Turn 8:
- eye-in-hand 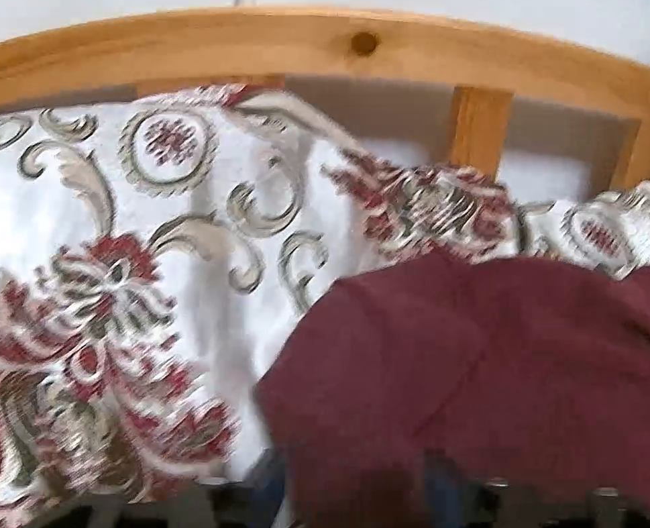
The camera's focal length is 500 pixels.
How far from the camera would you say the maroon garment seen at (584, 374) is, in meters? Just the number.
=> 0.257
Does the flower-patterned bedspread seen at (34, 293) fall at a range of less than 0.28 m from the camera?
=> yes
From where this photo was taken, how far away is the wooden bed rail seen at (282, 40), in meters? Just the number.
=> 0.370
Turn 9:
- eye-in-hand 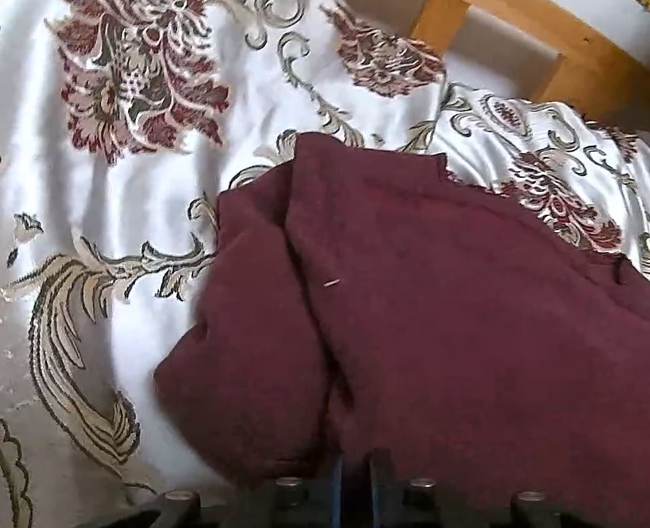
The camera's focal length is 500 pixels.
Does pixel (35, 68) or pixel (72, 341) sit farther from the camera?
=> pixel (35, 68)
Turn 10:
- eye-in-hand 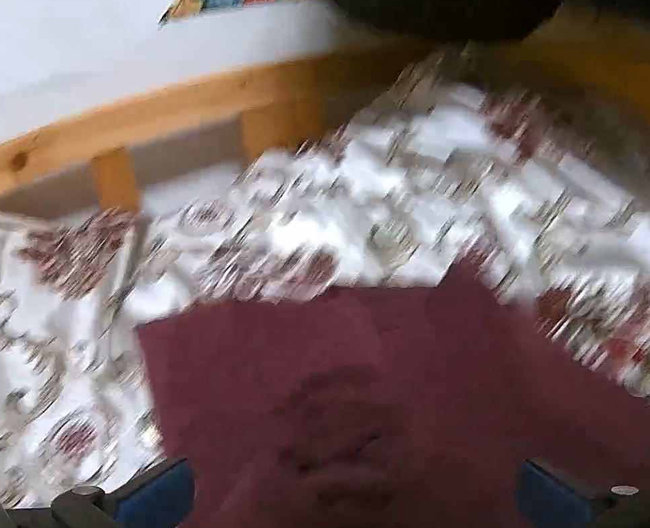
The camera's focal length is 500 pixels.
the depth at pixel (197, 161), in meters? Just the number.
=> 0.637
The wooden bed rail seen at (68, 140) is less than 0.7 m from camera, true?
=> yes
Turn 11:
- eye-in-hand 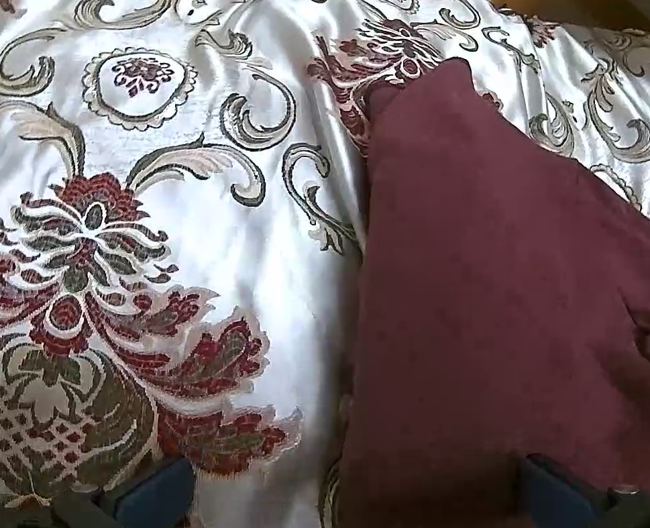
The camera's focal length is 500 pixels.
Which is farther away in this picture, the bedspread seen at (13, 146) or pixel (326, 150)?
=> pixel (326, 150)
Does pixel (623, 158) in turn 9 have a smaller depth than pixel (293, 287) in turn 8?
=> no
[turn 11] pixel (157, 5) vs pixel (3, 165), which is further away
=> pixel (157, 5)
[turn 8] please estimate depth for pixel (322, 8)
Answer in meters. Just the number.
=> 0.367
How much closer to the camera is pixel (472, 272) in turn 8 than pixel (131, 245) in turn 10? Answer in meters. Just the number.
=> 0.196
